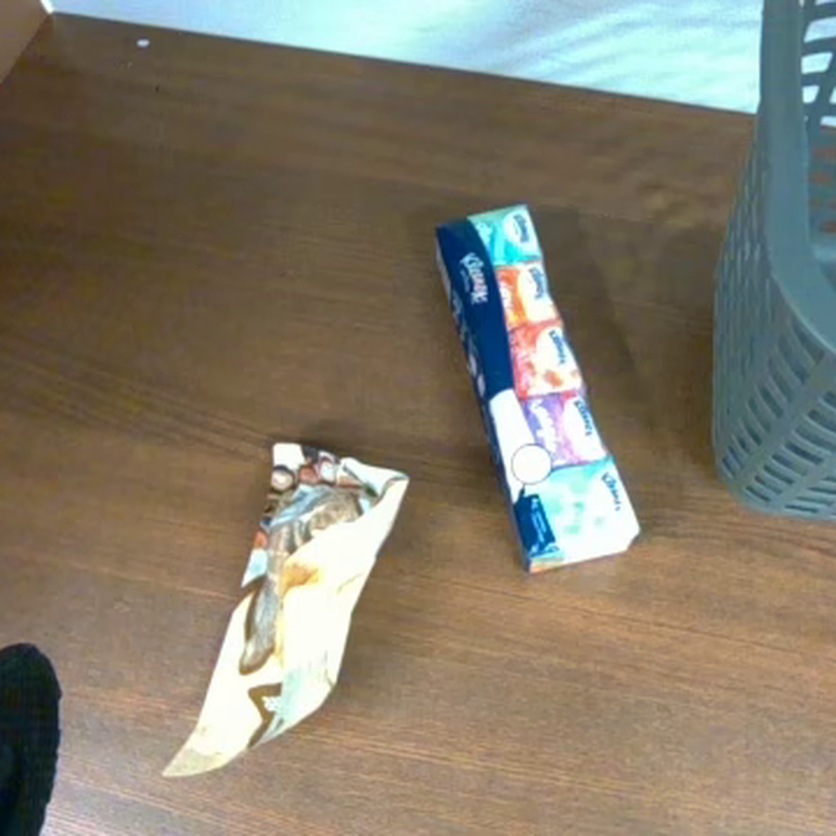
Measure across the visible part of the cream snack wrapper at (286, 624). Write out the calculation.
Real size: about 18.0 cm
Opposite edges: (245, 749), (343, 459)
Size in the image = sqrt((343 - 245)^2 + (749 - 459)^2) = 306 px
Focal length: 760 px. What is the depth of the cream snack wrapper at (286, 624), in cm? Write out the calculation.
Distance from the camera = focal length * real size / size in the image = 760 * 18.0 / 306 = 44.7 cm
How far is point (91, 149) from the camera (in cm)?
67.1
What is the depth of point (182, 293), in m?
0.61
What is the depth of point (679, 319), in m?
0.60
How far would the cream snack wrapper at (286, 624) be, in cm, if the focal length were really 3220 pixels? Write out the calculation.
Distance from the camera = focal length * real size / size in the image = 3220 * 18.0 / 306 = 189.4 cm
